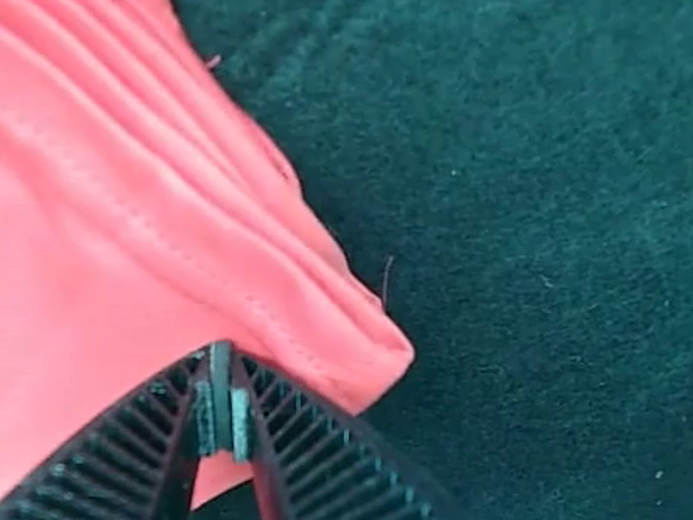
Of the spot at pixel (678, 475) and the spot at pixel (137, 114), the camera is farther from the spot at pixel (678, 475).
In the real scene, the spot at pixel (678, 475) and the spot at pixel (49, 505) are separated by 6.3 inches, point to point.
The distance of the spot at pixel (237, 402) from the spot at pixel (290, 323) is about 1.1 inches.
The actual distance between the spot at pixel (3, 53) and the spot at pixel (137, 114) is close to 1.0 inches.
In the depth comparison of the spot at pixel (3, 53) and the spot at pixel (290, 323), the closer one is the spot at pixel (3, 53).
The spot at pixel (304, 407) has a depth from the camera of 4.3 inches.
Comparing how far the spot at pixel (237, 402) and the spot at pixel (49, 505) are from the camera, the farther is the spot at pixel (237, 402).
